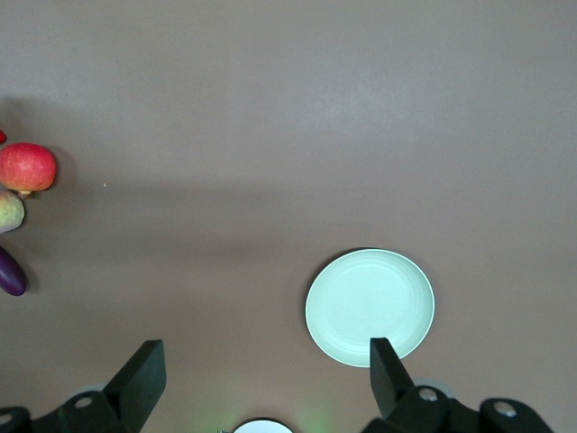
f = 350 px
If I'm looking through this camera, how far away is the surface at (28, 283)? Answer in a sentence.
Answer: Looking through the camera, the surface at (28, 283) is about 0.632 m away.
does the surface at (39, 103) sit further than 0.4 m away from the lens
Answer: Yes.
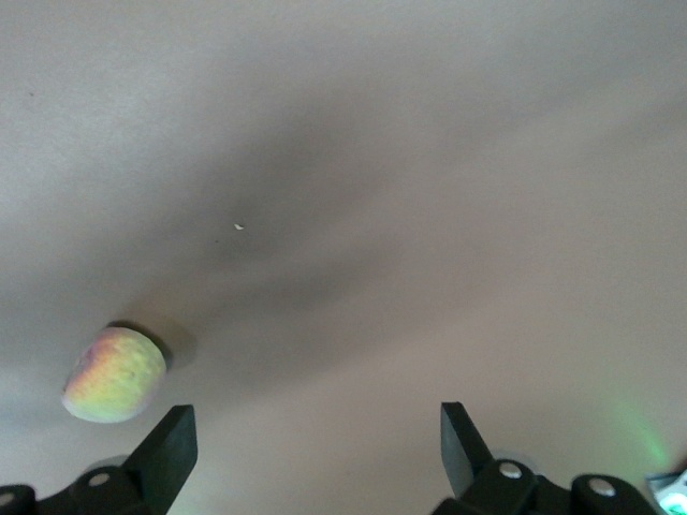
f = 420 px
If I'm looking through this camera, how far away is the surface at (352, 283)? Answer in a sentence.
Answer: Looking through the camera, the surface at (352, 283) is about 0.337 m away.
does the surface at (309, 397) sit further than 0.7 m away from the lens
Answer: No.
